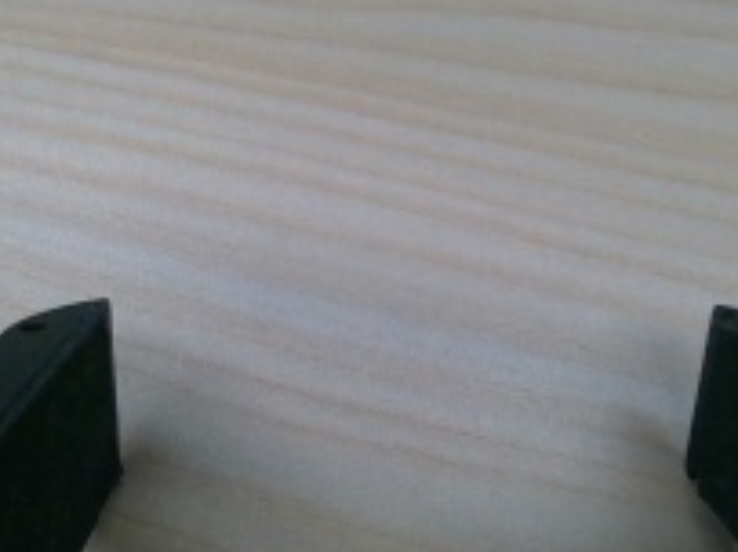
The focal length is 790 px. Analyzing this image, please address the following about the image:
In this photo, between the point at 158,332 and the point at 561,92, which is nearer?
the point at 158,332

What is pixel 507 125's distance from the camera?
134mm

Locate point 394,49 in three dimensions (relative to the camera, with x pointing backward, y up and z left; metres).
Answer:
(-0.142, 0.041, -0.004)

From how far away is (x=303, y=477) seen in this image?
10.2 cm

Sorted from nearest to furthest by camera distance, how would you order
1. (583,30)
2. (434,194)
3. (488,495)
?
1. (488,495)
2. (434,194)
3. (583,30)

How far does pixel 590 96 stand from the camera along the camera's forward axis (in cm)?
13.9

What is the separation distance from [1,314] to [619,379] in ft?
0.29

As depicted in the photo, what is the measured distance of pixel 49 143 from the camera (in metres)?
0.13

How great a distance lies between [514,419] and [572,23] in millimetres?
79

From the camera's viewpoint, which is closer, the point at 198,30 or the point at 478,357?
the point at 478,357

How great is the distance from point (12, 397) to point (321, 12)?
0.348 feet

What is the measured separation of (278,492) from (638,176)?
77 mm

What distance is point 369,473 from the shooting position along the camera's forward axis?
0.10 metres

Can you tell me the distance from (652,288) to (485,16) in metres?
0.06

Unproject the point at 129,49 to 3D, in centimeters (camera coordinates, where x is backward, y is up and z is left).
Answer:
(-13.9, 4.1, 4.3)

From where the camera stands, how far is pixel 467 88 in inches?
5.44

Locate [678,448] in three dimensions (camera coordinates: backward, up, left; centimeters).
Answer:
(-10.7, -2.3, -4.1)

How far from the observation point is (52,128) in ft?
0.42

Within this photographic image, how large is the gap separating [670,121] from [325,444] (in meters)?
0.08

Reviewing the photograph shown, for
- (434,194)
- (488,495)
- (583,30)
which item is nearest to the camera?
(488,495)

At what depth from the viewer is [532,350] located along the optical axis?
4.45 inches

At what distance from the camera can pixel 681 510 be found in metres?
0.10
